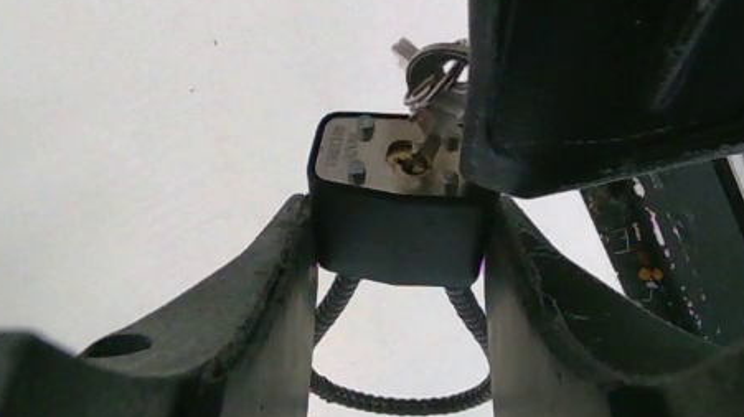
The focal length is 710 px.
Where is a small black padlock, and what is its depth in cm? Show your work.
Location: (400, 216)
Opposite edges: (309, 185), (490, 215)
Size in pixels = sqrt((490 - 309)^2 + (215 - 185)^2) = 183 px
Actual size ≈ 3.3 cm
Depth = focal length * actual size / size in pixels = 710 * 3.3 / 183 = 12.8 cm
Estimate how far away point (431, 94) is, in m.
0.13
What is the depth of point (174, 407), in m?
0.05
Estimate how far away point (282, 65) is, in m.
0.31
